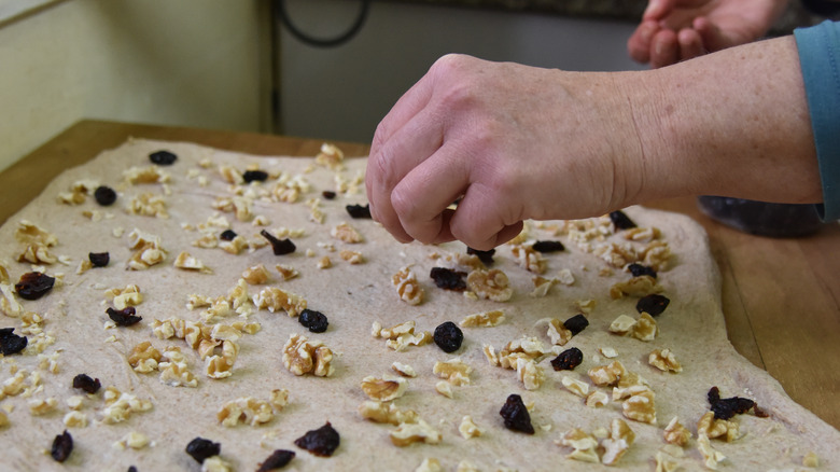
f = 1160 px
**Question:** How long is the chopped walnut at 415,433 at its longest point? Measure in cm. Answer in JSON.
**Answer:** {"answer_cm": 2}

